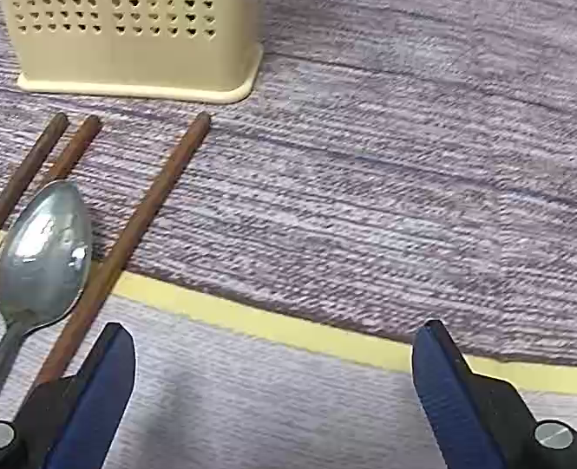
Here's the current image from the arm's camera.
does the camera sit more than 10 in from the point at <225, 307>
no
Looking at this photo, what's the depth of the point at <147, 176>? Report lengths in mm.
roughly 218 mm
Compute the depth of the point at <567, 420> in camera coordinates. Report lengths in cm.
roughly 14.5 cm
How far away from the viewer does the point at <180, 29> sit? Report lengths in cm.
roughly 22.8 cm
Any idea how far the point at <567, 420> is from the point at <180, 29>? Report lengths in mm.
roughly 222 mm
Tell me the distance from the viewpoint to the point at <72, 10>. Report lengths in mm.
roughly 225 mm
